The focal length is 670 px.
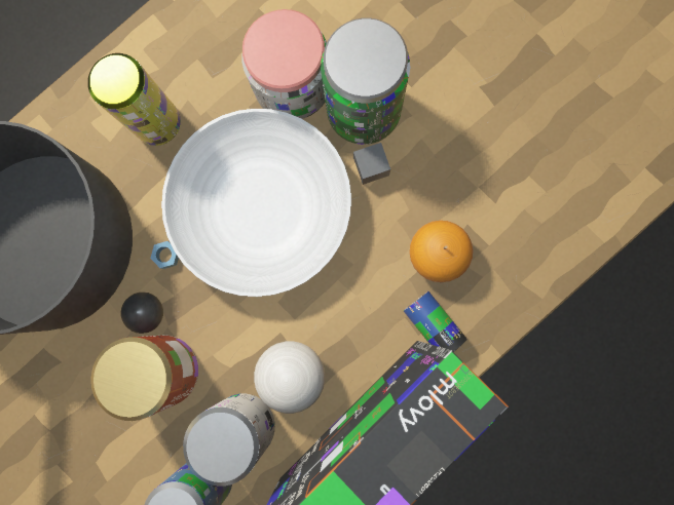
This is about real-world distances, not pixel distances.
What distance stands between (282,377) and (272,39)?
1.048 ft

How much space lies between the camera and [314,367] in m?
0.643

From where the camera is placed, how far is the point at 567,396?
4.852 ft

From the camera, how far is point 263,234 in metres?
0.711

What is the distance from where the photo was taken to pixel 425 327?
0.670 m

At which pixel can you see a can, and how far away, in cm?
(134, 99), 59.8 cm

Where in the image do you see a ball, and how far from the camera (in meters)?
(289, 377), 0.629 meters

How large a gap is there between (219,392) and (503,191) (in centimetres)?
36.4

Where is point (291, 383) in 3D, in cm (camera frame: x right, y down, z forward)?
(-4.3, 12.2, 62.9)

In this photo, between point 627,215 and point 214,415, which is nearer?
point 214,415

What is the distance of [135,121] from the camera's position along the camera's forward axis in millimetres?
639

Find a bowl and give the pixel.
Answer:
(256, 202)

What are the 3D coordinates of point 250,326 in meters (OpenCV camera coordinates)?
(-0.091, 0.078, 0.705)

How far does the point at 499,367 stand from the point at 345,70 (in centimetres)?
105.6

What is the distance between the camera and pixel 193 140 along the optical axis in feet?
2.252

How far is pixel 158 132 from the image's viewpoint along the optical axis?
0.689m

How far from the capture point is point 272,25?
63.6cm

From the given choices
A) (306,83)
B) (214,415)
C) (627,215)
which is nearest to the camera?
(214,415)

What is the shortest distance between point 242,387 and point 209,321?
7.7cm
